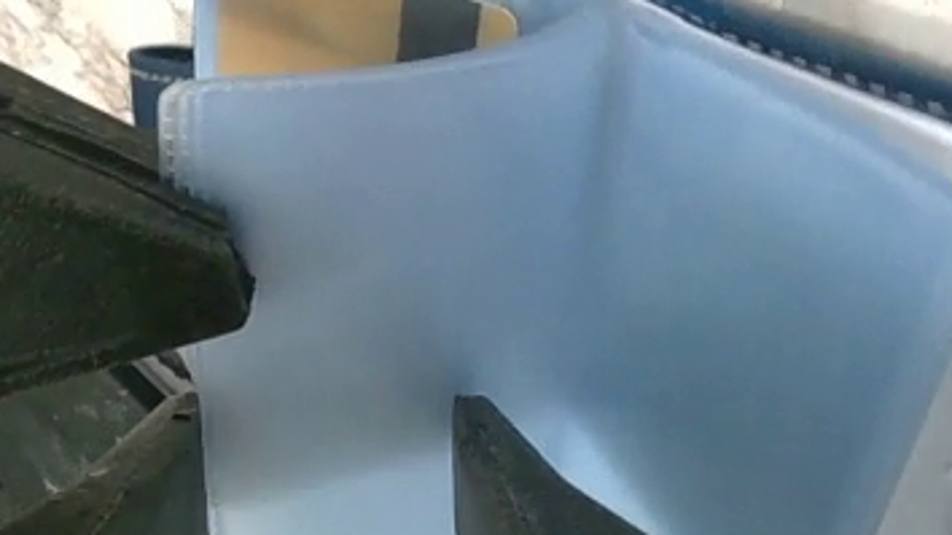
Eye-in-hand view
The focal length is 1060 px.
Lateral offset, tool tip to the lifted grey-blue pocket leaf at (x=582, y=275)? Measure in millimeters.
right by 34mm
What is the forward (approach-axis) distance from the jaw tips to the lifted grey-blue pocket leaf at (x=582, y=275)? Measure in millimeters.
12mm
